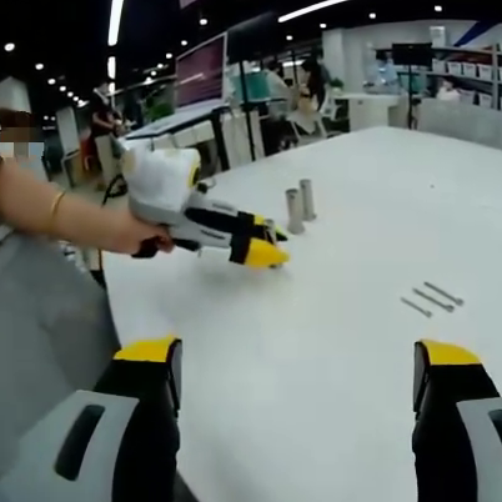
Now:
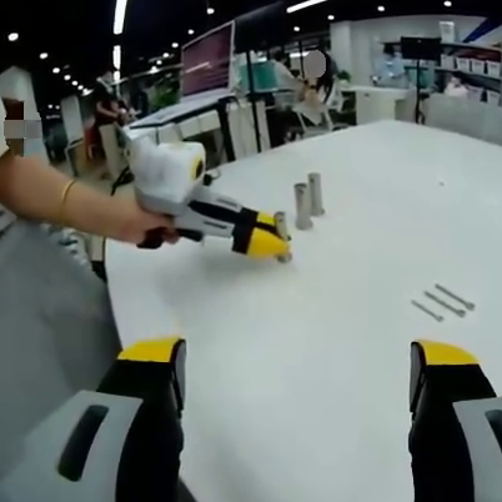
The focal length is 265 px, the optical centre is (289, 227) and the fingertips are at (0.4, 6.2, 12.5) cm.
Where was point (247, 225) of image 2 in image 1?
[245, 235]
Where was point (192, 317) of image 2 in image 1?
[191, 326]
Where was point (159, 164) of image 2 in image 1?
[155, 172]
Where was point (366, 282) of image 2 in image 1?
[357, 283]
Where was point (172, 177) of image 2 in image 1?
[169, 186]
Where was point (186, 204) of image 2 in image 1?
[182, 212]
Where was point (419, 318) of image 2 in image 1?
[409, 314]
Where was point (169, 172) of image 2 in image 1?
[165, 180]
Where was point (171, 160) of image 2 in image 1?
[168, 167]
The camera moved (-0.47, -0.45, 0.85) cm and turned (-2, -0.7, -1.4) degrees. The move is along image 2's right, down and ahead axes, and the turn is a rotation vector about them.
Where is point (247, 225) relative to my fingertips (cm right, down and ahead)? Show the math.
Same point in image 1: (245, 235)
Lens distortion: small
Without the rotation = (245, 235) rotated by (2, 0.7, 1.4) degrees = (248, 225)
Parallax in x = 248 − 247 = 1 px, too small to triangulate
Depth ≈ 28.9 cm
Right of the camera = (x − centre x) × depth / focal length = (247 − 289) × 28.9 / 265 = -4.6 cm
Down from the camera = (y − centre y) × depth / focal length = (225 − 227) × 28.9 / 265 = -0.2 cm
From the fingertips = (right, down, depth) − fingertips = (-4.6, -0.2, 28.9) − (0.4, 6.2, 12.5) = (-5.0, -6.4, 16.4) cm
If I closed now, would that point be between the fingertips? no
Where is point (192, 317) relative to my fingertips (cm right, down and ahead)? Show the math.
Same point in image 1: (191, 326)
Lens distortion: too large to triangulate
Depth ≈ 25.1 cm
Right of the camera ≈ -10.0 cm
Down from the camera ≈ 9.4 cm
From the fingertips = (right, down, depth) − fingertips = (-10.0, 9.4, 25.1) − (0.4, 6.2, 12.5) = (-10.4, 3.2, 12.6) cm
If I closed now, would that point be between the fingertips? no
